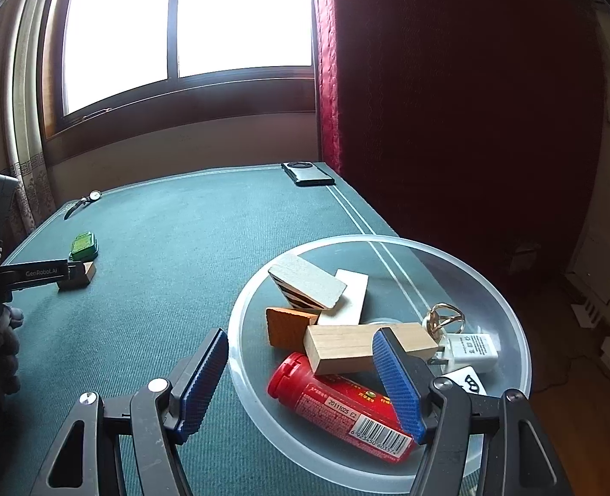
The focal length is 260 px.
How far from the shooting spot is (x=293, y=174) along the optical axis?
53.6 centimetres

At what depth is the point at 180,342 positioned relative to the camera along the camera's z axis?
0.616ft

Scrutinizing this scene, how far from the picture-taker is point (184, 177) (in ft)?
1.889

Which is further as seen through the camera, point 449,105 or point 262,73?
point 262,73

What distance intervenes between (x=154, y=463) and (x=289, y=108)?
2.728 ft

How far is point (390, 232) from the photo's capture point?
34.4 cm

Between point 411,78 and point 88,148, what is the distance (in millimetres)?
995

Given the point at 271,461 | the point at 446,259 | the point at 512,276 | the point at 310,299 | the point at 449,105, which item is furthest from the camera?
the point at 512,276

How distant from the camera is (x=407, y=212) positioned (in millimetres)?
650

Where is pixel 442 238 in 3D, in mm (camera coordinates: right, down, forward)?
(407, -33, 712)

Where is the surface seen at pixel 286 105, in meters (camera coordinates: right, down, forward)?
(-0.054, -0.431, 0.717)

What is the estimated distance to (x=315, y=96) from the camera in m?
0.716

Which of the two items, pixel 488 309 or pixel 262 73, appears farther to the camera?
pixel 262 73

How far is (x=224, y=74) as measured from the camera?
2.365 ft

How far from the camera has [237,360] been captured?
14.0cm

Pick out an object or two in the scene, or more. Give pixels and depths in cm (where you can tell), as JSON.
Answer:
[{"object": "white charger", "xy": [470, 351], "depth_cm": 15.4}, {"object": "red tube", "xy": [335, 406], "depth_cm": 12.3}, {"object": "grey-topped block", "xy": [307, 285], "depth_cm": 20.5}, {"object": "pale wooden block", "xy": [356, 346], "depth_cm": 14.7}, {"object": "clear plastic bowl", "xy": [511, 316]}, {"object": "gold ring", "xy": [444, 318]}]

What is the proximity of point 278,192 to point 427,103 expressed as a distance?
425 millimetres

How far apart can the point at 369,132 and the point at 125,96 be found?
0.821 metres
